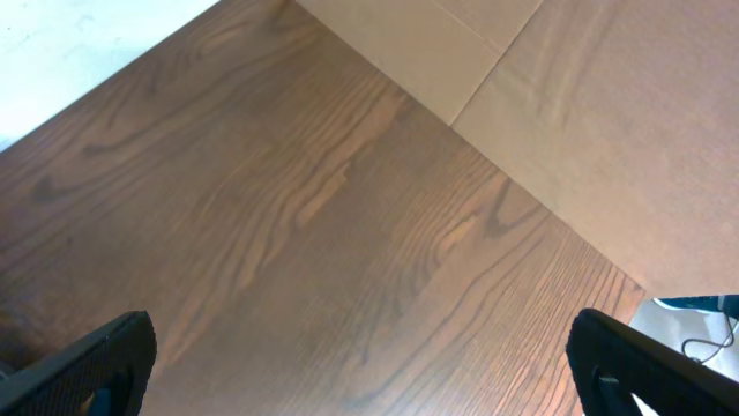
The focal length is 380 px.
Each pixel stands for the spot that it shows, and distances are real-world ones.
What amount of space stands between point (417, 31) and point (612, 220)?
368mm

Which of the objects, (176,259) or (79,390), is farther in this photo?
(176,259)

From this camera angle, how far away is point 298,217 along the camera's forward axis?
51.9 centimetres

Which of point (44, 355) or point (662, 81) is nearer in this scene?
point (662, 81)

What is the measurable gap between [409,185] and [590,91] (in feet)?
0.837

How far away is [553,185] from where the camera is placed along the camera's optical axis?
0.537 m

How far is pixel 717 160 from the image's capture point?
1.189 feet

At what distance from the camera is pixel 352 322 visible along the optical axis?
48.9cm

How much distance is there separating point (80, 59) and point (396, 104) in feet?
1.436

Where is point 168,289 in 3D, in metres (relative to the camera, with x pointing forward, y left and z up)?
(0.467, 0.248, -0.104)

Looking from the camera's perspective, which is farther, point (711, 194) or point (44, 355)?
point (44, 355)

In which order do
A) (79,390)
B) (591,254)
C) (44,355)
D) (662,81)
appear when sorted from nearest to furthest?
1. (79,390)
2. (662,81)
3. (44,355)
4. (591,254)

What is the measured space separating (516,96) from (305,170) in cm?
29.8

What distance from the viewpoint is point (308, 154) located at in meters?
0.548

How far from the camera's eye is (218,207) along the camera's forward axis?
0.506 m

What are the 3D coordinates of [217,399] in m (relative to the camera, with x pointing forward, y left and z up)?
(0.440, 0.176, -0.228)

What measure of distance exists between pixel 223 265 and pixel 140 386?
1.352 ft

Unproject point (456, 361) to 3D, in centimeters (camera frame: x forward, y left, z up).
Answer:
(49.5, -12.0, -20.5)

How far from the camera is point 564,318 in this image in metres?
0.534

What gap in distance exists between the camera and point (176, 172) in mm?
512

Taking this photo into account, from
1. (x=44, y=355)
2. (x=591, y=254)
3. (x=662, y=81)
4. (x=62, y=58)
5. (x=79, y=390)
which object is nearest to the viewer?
(x=79, y=390)

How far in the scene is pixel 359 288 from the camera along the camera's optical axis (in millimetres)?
504

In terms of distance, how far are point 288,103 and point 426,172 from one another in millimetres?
235
